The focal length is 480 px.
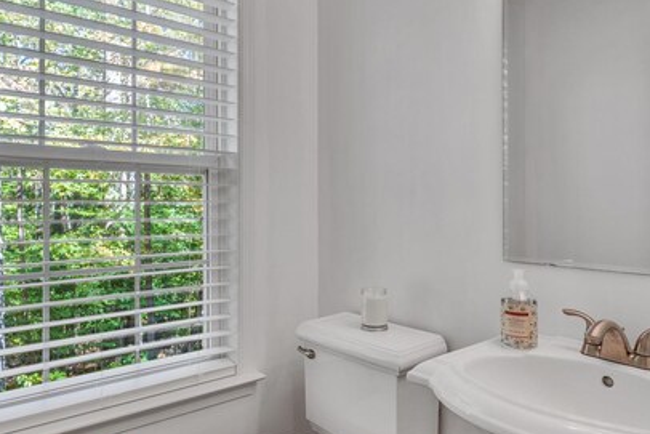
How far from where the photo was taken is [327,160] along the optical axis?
1861 mm

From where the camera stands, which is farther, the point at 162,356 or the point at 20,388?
the point at 162,356

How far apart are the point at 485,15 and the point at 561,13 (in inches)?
7.9

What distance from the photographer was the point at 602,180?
1.15m

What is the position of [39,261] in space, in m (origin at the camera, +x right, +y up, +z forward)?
(-0.79, -0.12, 1.31)

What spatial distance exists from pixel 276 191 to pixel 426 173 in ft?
1.91

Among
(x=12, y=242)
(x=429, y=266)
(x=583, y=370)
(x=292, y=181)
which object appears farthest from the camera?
(x=292, y=181)

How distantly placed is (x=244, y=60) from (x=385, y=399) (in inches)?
47.3

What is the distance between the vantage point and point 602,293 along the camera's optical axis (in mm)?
1144

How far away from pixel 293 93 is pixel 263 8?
12.7 inches

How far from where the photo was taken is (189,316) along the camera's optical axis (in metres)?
1.64

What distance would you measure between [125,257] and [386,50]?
1088 mm

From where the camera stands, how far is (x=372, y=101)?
1.67 metres

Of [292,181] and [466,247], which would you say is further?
[292,181]

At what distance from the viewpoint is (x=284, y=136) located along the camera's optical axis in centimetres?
181

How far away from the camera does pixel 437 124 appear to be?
1473 mm

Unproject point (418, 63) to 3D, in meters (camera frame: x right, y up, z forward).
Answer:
(0.30, 0.49, 1.52)

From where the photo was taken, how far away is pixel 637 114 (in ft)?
3.59

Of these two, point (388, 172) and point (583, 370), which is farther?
point (388, 172)

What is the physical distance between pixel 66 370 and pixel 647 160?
1.64 m

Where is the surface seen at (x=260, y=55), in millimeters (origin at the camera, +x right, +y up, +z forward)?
(-237, 590, 1722)

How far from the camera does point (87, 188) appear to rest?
140cm

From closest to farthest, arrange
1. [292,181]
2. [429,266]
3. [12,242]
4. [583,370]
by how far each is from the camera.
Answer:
[583,370] < [12,242] < [429,266] < [292,181]
